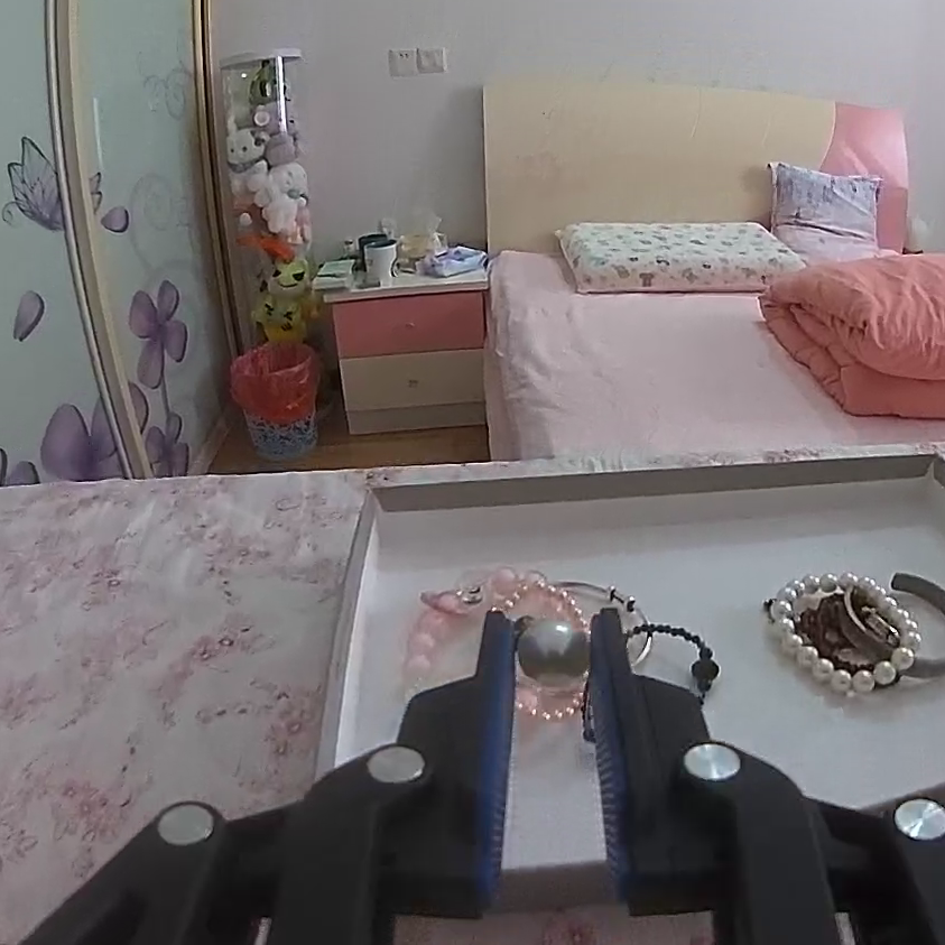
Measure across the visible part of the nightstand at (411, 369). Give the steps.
Actual span: about 45.8 cm
Endpoints: (405, 274), (416, 430)
Span in pixels = sqrt((416 - 405)^2 + (430 - 274)^2) = 156 px
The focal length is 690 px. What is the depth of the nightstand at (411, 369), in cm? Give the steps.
Distance from the camera = focal length * actual span / span in pixels = 690 * 45.8 / 156 = 202.6 cm
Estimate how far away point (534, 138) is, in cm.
191.3
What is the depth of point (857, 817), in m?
0.069
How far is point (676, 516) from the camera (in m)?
0.348
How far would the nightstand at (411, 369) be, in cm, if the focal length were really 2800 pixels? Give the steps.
Distance from the camera = focal length * actual span / span in pixels = 2800 * 45.8 / 156 = 822.1 cm
